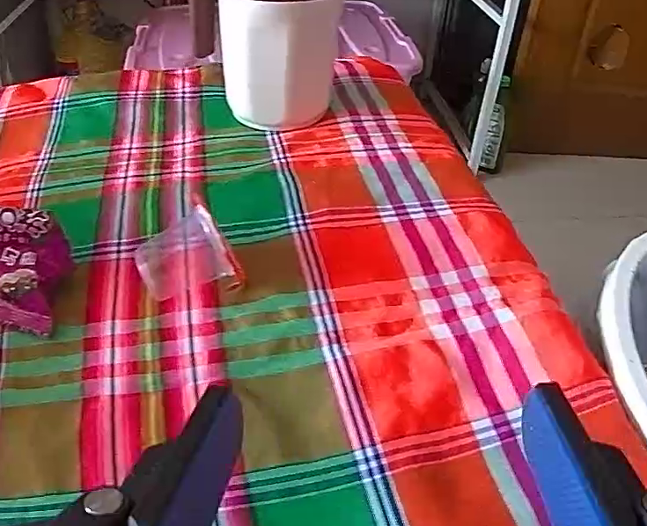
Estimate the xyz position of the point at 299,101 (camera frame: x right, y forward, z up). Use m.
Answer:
(-0.017, 0.347, 0.106)

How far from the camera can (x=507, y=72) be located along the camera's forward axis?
3.828ft

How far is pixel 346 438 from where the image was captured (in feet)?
0.671

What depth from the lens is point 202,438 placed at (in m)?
0.096

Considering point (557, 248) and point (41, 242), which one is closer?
point (41, 242)

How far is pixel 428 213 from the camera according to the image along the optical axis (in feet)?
1.001

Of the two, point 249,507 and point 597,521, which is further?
point 249,507

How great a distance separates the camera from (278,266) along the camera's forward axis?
0.875ft

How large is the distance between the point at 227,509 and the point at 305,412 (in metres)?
0.051

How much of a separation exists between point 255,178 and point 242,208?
3.0 cm

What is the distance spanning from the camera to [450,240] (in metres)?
0.289

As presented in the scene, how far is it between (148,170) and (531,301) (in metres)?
0.235

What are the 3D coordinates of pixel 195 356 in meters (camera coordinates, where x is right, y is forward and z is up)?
(-0.056, 0.228, -0.040)

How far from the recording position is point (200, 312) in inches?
9.63

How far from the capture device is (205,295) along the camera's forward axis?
25.3cm

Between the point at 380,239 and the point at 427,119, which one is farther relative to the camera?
the point at 427,119

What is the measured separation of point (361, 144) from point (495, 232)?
0.110m
